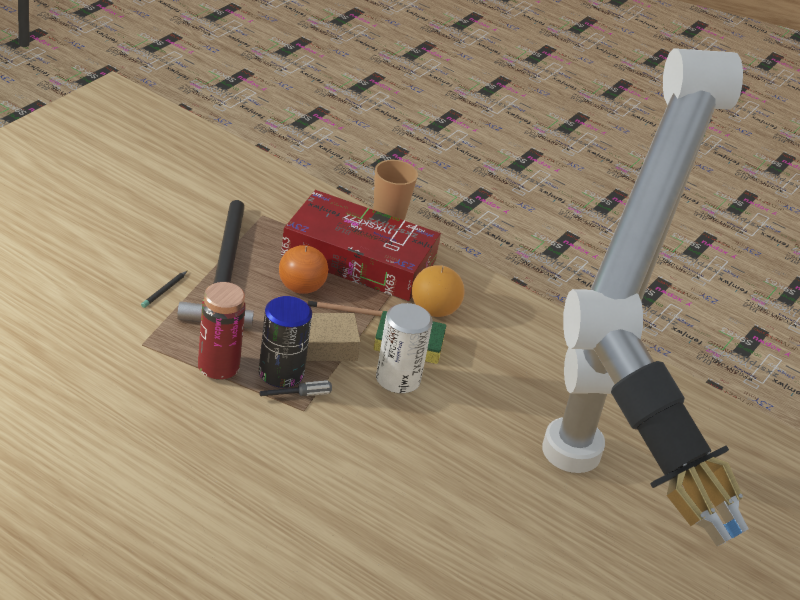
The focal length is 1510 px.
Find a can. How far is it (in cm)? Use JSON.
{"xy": [285, 341], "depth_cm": 210.1}
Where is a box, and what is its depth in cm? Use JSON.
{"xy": [333, 337], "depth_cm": 220.3}
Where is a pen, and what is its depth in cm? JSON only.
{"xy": [345, 308], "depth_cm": 230.8}
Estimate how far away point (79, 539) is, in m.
1.898
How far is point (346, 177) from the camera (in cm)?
374.1
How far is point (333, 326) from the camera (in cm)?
222.2
